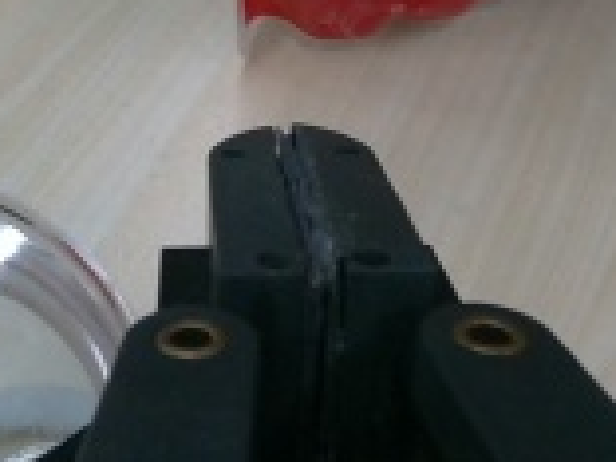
<question>I need the actual distance from the spot at (428, 144) to the spot at (309, 357), not the on-screen one. Answer in a sentence.</question>
<answer>Taking depth into account, the spot at (428, 144) and the spot at (309, 357) are 16.3 centimetres apart.</answer>
<question>I need the actual distance from the spot at (436, 290) to the spot at (306, 325), not the on-screen one. Answer in a sentence.</question>
<answer>Taking depth into account, the spot at (436, 290) and the spot at (306, 325) are 1.3 centimetres apart.</answer>
<question>I need the actual distance from the spot at (132, 373) to the spot at (317, 302), not the on-screen one. Answer in a sentence.</question>
<answer>Taking depth into account, the spot at (132, 373) and the spot at (317, 302) are 2.2 centimetres apart.</answer>
<question>Which is more close to camera, the spot at (428, 144) or the spot at (436, 290)? Answer in a sentence.</question>
<answer>Comparing how far the spot at (428, 144) and the spot at (436, 290) are from the camera, the nearer is the spot at (436, 290).</answer>
